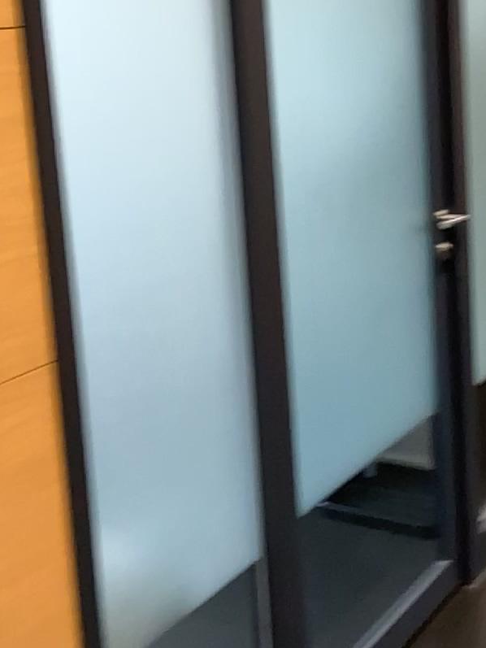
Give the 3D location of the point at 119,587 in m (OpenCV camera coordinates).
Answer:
(-0.21, 0.44, 2.24)

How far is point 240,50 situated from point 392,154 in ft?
2.48

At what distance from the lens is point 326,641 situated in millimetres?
3201

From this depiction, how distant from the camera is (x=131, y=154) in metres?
2.21

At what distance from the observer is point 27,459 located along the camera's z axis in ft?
6.60

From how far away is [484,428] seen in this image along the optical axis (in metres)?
3.82

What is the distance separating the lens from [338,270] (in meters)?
2.96

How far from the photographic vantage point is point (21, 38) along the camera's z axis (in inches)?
75.1

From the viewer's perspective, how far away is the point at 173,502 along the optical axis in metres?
2.39

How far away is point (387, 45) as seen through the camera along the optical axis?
10.2 feet

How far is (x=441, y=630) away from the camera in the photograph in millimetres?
3313

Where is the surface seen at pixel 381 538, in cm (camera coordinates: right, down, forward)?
(40, 61, 374)

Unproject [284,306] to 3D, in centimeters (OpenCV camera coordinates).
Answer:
(9, -4, 271)
